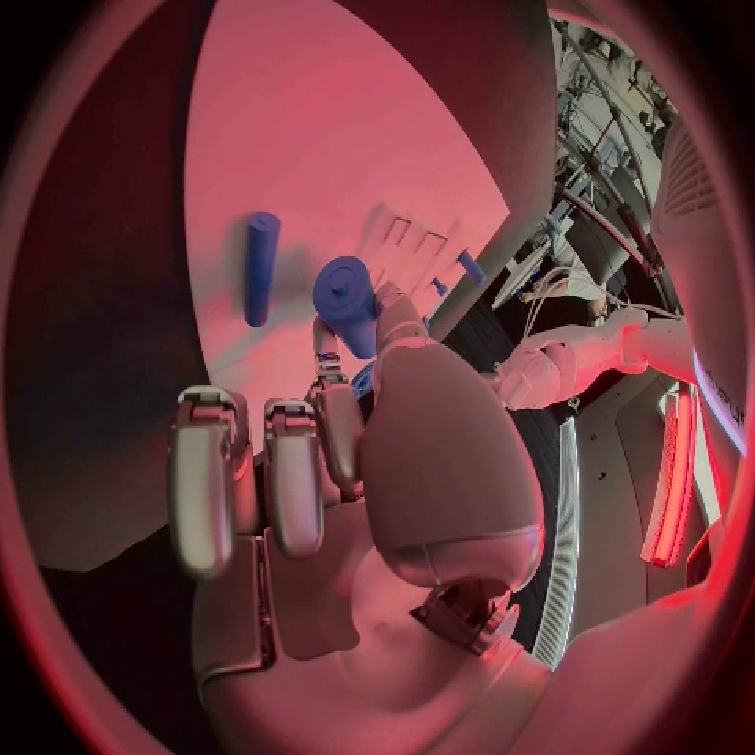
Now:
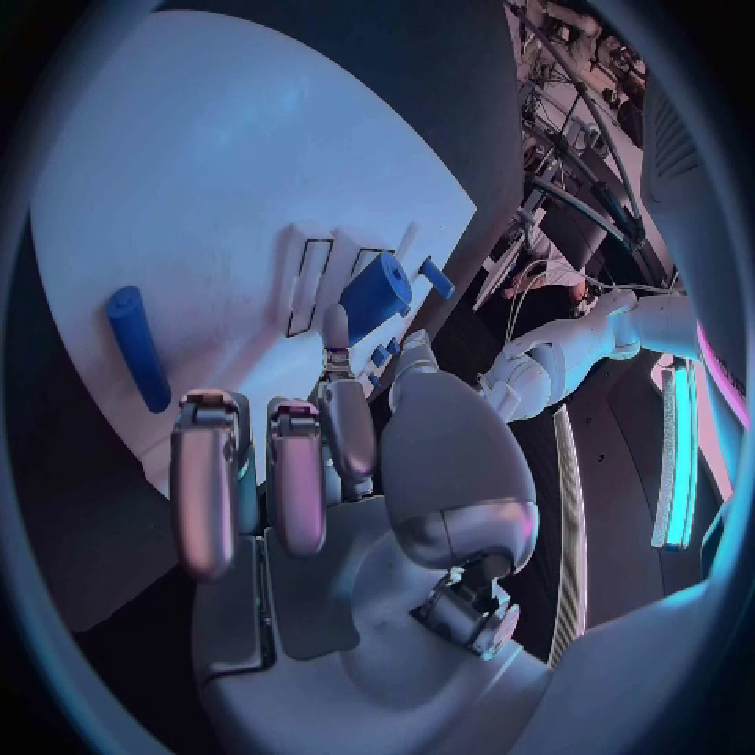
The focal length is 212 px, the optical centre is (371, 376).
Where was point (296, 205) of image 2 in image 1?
[389, 189]
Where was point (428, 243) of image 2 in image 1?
[467, 236]
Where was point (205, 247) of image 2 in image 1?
[324, 203]
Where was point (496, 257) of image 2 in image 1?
[520, 259]
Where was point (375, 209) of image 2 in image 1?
[436, 203]
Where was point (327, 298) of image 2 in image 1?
[395, 265]
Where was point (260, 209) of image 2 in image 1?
[366, 186]
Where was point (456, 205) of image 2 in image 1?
[494, 208]
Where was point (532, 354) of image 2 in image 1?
[546, 351]
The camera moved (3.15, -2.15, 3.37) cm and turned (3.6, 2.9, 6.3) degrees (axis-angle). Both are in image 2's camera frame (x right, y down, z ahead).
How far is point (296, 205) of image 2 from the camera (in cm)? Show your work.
Match in image 1: (389, 189)
Lens distortion: too large to triangulate
Depth by eye ≈ 8.7 cm
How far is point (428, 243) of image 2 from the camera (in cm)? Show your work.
Match in image 1: (467, 236)
Lens distortion: too large to triangulate
Depth by eye ≈ 21.0 cm
